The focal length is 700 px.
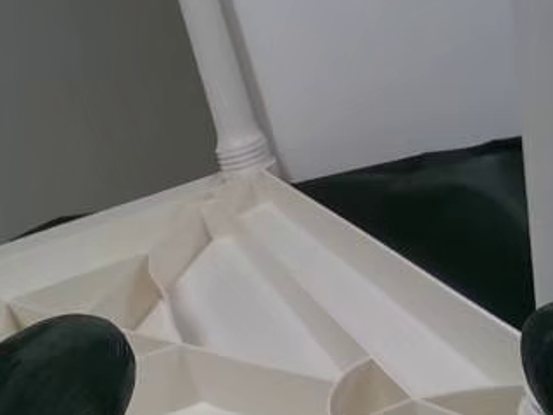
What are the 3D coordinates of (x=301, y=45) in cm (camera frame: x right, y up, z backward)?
(2.1, 13.6, -60.7)

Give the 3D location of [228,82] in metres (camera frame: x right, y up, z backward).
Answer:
(-0.044, 0.113, -0.651)

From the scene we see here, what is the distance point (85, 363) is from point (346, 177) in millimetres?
536

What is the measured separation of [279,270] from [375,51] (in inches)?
7.72

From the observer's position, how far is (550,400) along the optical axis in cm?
9.5

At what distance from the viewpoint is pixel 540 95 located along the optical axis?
0.607 ft

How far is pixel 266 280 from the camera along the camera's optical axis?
1.716ft

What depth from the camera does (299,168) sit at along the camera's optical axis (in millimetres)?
636

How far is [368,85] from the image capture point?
584mm

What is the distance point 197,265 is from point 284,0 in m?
0.236

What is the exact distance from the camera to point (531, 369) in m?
0.099

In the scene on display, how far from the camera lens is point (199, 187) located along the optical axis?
64.1 centimetres

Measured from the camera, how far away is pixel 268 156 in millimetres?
650

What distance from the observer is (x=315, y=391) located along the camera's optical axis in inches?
12.25

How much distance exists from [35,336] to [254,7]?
56.7cm

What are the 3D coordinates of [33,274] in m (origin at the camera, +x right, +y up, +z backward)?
(-0.202, -0.056, -0.577)
